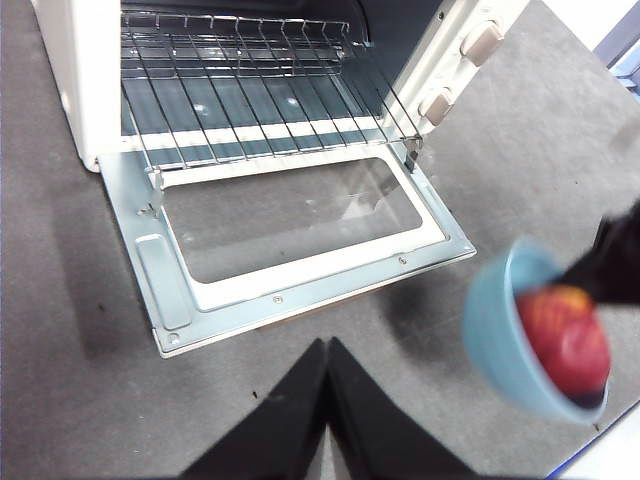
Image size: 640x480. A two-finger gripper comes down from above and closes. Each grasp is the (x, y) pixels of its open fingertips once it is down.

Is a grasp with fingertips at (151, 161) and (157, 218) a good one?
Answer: No

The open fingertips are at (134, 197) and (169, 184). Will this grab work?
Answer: Yes

